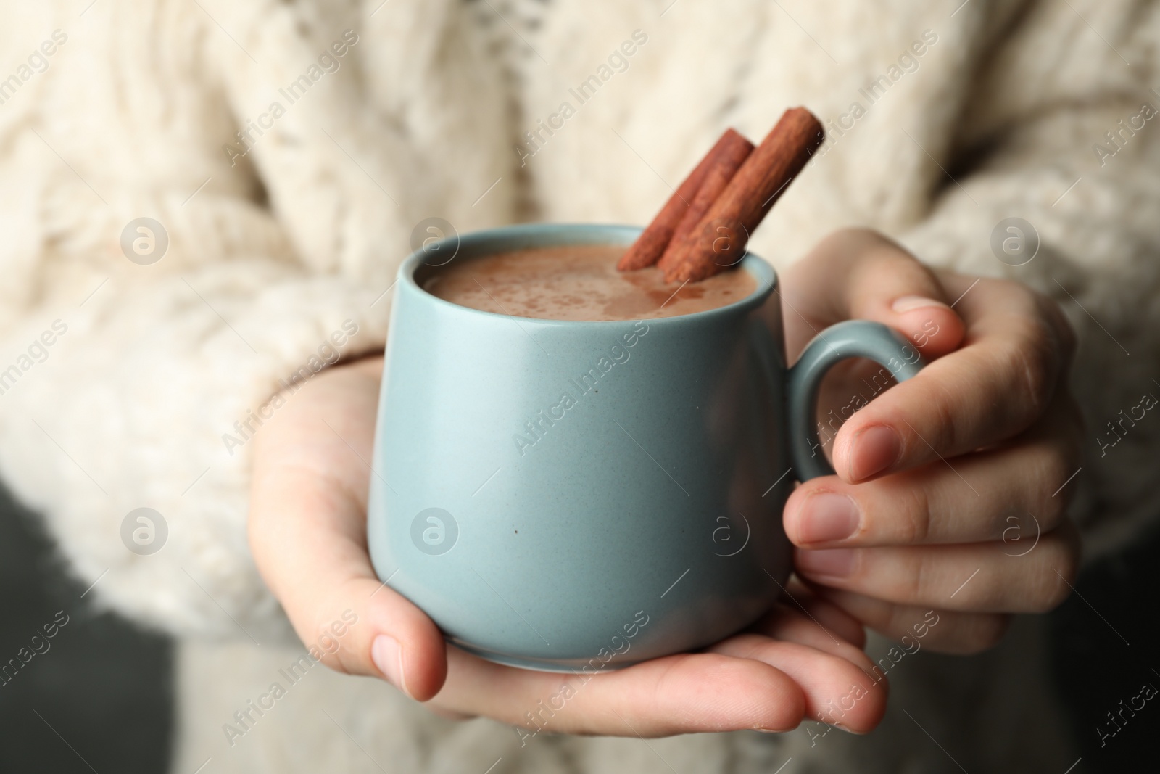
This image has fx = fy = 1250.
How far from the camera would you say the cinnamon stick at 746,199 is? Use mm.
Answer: around 285 millimetres
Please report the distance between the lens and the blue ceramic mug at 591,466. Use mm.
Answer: around 246 millimetres
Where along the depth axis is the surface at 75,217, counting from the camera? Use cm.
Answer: around 38.7 centimetres
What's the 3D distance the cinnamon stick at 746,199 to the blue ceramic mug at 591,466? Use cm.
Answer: around 7.9 centimetres
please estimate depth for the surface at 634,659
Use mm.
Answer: around 264 millimetres
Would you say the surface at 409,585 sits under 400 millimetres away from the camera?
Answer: yes
